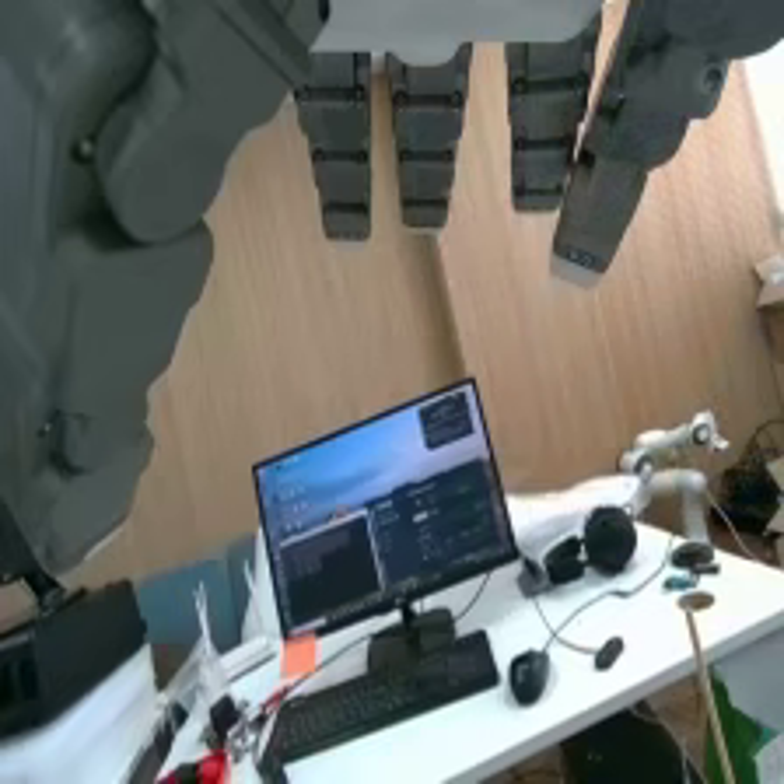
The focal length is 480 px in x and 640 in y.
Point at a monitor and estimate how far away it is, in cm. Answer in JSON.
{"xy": [383, 512], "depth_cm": 107.9}
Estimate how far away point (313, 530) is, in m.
1.084
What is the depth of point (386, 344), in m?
2.864
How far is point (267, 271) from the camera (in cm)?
282.6
